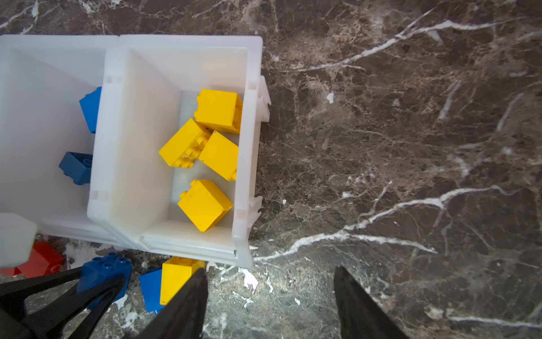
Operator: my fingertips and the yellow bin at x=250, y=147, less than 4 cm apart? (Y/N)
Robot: N
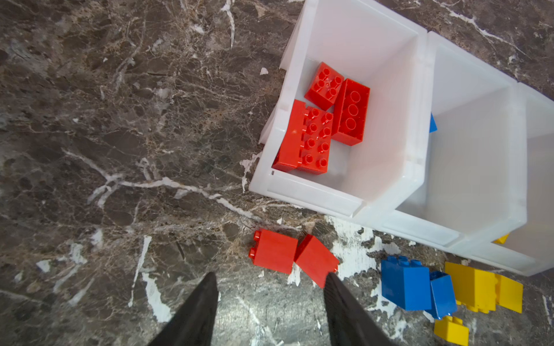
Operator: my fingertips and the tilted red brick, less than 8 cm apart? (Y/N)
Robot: N
